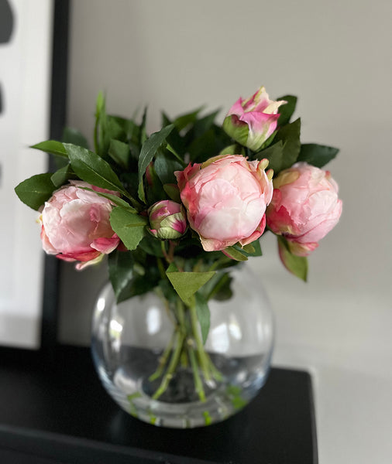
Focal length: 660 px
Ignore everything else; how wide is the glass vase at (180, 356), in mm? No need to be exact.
193 millimeters

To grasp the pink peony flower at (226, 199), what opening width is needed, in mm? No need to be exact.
72 millimeters

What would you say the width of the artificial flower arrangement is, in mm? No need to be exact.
263 millimeters

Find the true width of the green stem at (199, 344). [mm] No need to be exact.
7 millimeters

